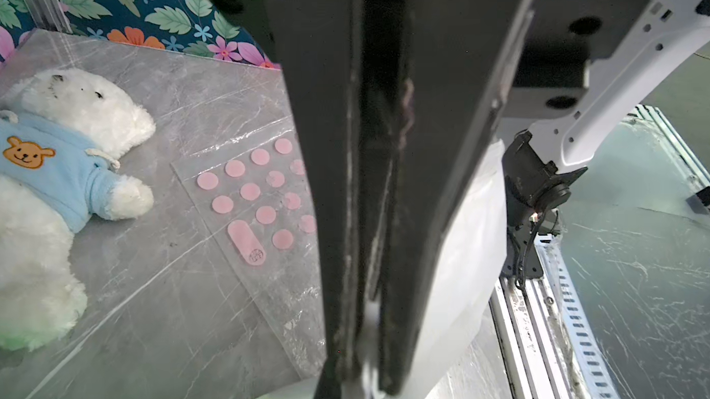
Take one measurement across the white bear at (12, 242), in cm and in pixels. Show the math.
Physical size ≈ 24.3 cm
Opposite edges: (10, 349), (17, 99)
Size in pixels = √((17 - 10)² + (349 - 99)²) = 250 px
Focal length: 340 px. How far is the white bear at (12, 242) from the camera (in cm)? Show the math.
Distance = focal length · physical size / size in pixels = 340 · 24.3 / 250 = 33.0 cm
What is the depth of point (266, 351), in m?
0.367
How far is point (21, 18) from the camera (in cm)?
56.0
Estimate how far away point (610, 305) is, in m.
0.484
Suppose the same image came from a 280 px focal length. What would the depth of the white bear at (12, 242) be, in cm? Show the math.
Distance = focal length · physical size / size in pixels = 280 · 24.3 / 250 = 27.2 cm
